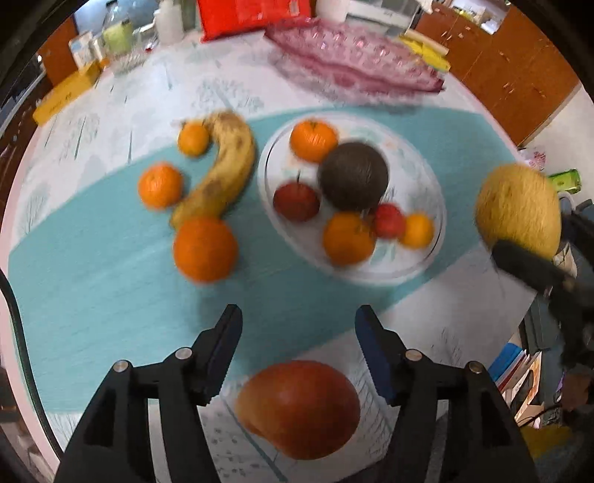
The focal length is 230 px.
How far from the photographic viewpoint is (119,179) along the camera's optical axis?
184 mm

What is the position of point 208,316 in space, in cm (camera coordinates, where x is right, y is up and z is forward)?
(-6.7, -5.0, 16.2)

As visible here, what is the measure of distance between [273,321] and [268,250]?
2.23 inches

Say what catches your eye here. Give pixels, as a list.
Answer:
- mango (299,409)

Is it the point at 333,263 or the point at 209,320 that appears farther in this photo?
the point at 333,263

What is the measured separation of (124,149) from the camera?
0.641 ft

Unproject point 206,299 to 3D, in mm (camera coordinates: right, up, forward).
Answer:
(-69, -37, 166)

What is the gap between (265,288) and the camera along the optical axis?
17.5 centimetres

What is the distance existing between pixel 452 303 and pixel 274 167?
0.748 feet

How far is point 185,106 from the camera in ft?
0.73

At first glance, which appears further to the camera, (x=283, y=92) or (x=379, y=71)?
(x=283, y=92)

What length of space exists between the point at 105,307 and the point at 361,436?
0.25 m

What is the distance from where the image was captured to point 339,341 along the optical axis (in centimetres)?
17.0

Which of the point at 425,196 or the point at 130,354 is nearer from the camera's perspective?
the point at 130,354

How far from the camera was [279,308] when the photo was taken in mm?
172

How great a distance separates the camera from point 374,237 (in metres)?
0.17

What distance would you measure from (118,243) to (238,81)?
262 millimetres

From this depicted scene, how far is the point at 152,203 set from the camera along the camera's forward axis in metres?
0.16
